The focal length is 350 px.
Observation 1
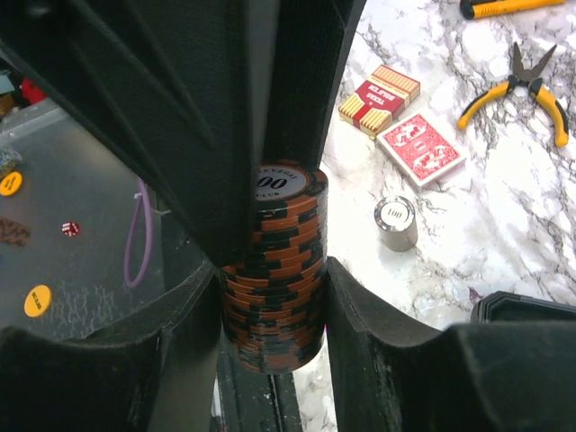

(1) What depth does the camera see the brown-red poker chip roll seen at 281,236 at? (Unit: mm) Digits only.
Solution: 99
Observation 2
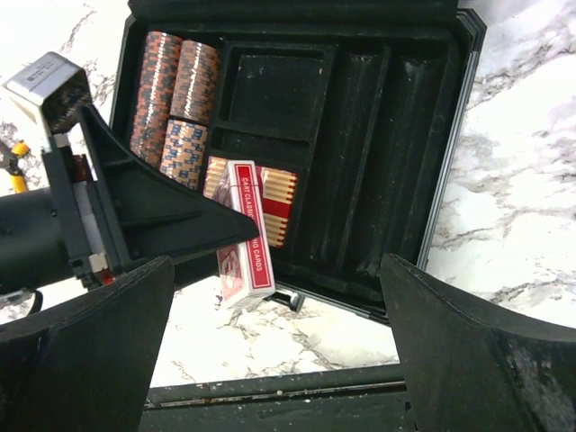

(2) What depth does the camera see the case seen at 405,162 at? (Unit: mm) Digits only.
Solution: 277
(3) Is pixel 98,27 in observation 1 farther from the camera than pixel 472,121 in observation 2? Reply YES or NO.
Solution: NO
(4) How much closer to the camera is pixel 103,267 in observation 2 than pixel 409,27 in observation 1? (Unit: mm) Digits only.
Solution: 349
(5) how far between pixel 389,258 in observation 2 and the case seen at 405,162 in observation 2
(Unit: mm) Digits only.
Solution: 159
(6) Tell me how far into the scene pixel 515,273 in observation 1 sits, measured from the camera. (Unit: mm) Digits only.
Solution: 360
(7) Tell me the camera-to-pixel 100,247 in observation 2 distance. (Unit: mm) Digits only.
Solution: 183
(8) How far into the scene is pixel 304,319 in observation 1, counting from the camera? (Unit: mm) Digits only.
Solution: 118
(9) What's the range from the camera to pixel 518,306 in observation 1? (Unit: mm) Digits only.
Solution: 296
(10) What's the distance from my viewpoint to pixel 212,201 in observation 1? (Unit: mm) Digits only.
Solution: 85
